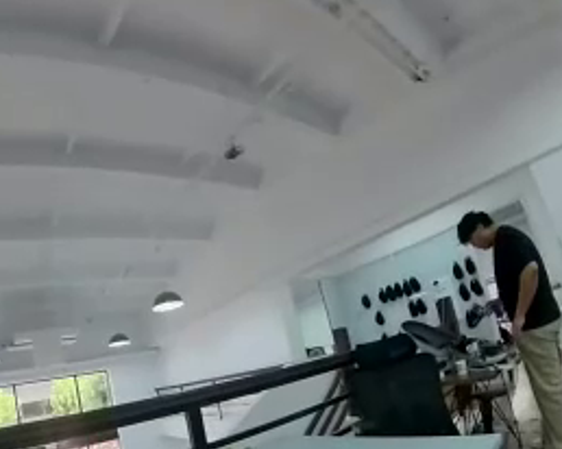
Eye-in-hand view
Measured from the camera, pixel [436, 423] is 147.7 cm away.
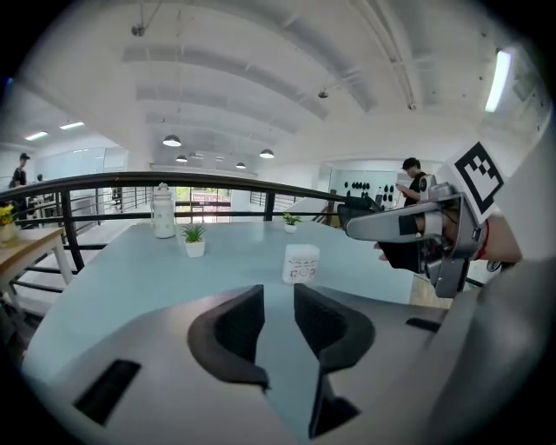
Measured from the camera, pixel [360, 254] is 47.6 cm away.
